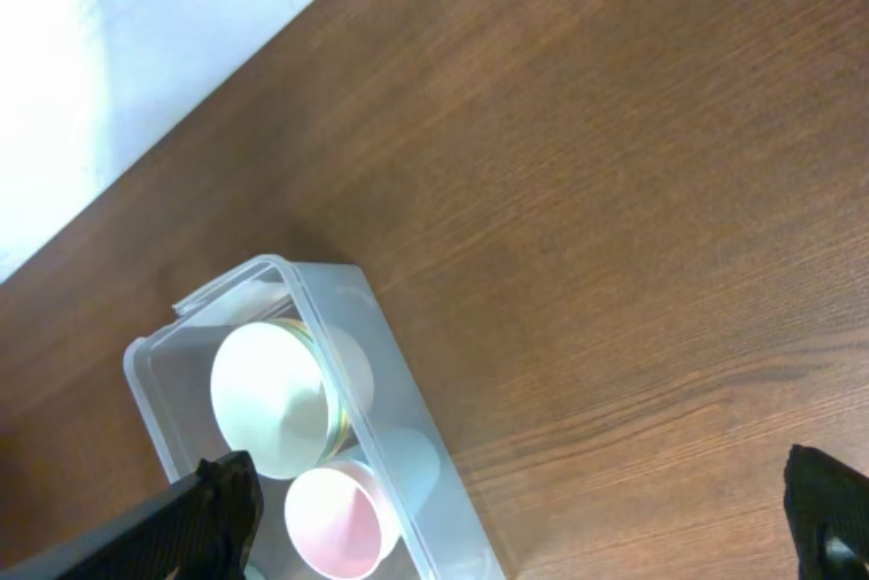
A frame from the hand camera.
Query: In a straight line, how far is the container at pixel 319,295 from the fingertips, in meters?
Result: 0.30
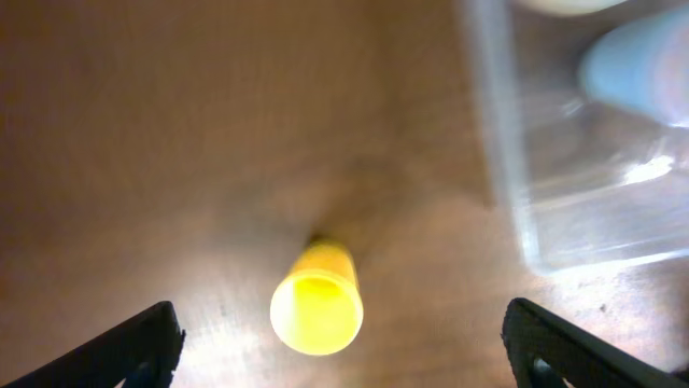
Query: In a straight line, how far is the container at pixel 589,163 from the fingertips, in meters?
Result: 0.32
